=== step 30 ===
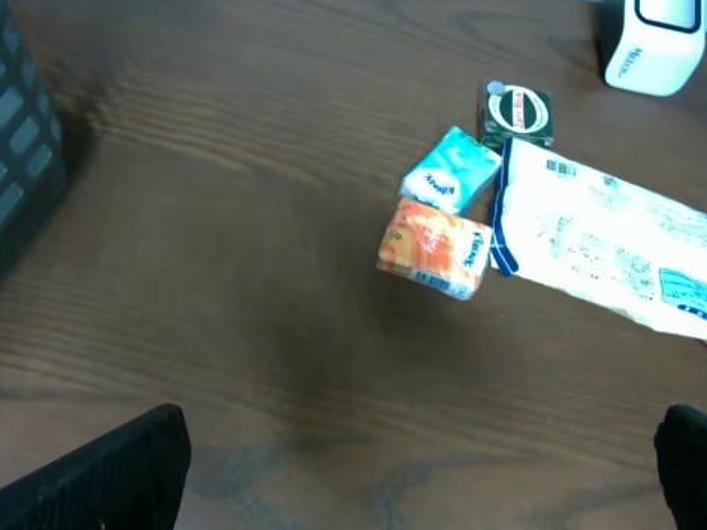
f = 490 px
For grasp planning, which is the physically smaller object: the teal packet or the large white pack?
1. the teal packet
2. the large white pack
1
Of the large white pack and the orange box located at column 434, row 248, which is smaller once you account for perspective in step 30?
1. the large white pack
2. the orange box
2
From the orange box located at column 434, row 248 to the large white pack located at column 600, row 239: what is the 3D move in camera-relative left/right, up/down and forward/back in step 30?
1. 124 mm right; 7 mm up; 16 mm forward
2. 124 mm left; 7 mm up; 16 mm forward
1
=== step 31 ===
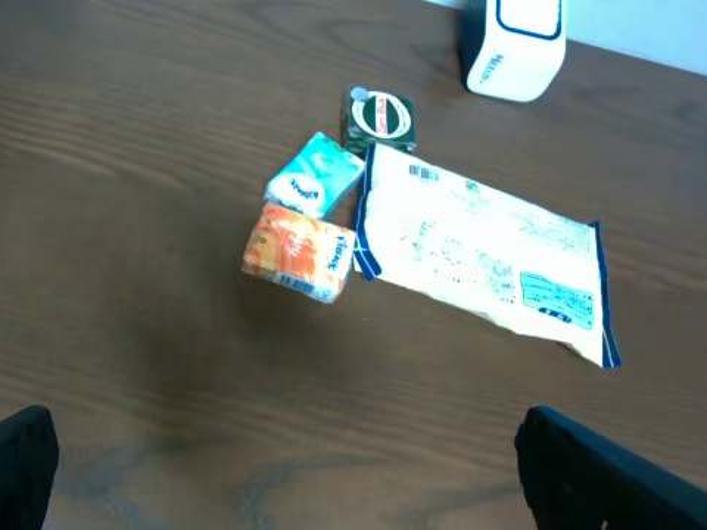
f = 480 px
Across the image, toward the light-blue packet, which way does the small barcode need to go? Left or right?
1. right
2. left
2
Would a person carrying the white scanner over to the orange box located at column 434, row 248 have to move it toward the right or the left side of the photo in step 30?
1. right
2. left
2
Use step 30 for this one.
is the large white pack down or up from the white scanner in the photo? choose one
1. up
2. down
2
